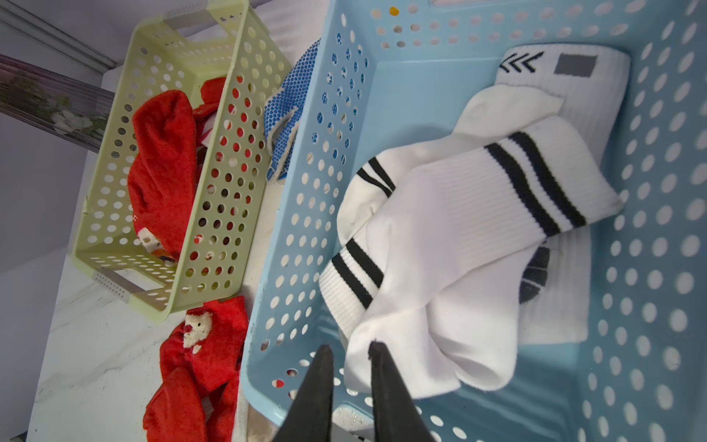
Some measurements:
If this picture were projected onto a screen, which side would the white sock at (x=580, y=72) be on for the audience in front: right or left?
Right
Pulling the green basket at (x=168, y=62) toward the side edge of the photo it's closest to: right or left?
Left
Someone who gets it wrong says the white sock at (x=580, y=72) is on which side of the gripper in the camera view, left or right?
Left
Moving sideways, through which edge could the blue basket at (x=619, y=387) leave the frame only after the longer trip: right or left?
Left
